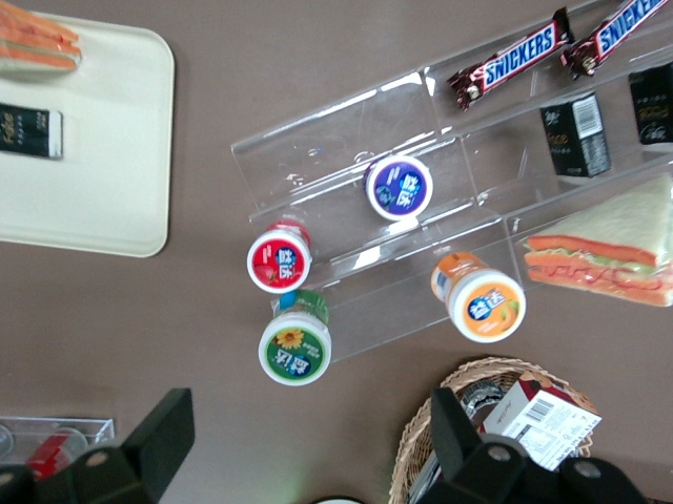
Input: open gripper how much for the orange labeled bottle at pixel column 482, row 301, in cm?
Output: 5.1 centimeters
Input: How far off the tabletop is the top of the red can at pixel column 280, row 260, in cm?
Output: 17.1 centimeters
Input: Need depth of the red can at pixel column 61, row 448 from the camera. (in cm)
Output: 53.1 centimeters
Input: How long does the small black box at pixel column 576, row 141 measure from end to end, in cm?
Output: 7.3 centimeters
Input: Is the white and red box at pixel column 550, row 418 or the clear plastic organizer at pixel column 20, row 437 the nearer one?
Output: the white and red box
